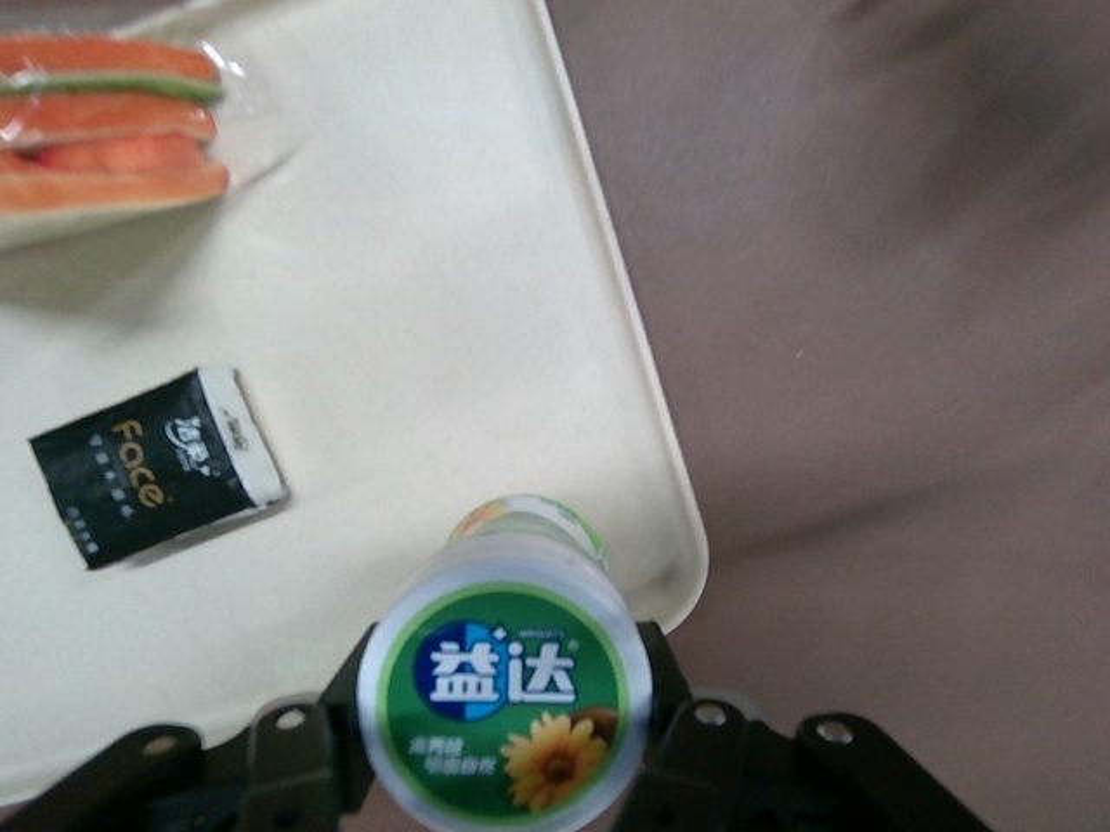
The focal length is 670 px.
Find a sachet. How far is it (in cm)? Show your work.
Location: (156, 467)
Edge pixels: (57, 512), (257, 428)
Apparent span = √((257 - 57)² + (512 - 428)²) = 217 px
True span ≈ 7.6 cm
Distance from the camera = focal length × true span / apparent span = 670 × 7.6 / 217 = 23.5 cm
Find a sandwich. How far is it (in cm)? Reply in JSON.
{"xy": [110, 130], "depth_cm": 20.6}
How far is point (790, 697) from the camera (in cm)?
25.2
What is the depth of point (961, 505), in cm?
23.9
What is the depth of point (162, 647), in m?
0.274
